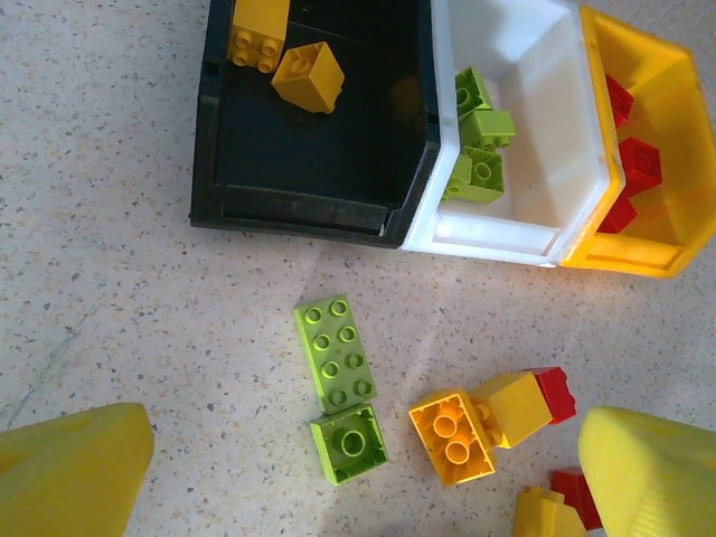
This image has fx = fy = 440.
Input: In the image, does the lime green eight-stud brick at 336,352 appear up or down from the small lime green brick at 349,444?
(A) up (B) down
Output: A
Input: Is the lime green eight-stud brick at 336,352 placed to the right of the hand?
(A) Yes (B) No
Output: B
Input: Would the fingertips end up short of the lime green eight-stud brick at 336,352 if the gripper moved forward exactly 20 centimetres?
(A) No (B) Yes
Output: A
